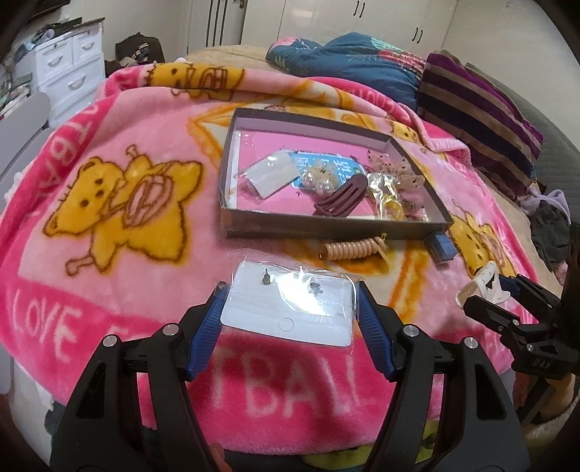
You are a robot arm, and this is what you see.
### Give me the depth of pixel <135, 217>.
~19.4 cm

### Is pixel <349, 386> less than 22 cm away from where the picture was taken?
yes

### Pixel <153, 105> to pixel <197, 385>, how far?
~42.6 cm

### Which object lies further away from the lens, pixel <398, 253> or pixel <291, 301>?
pixel <398, 253>

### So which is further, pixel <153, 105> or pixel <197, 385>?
pixel <153, 105>

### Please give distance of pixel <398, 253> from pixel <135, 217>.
~29.9 cm

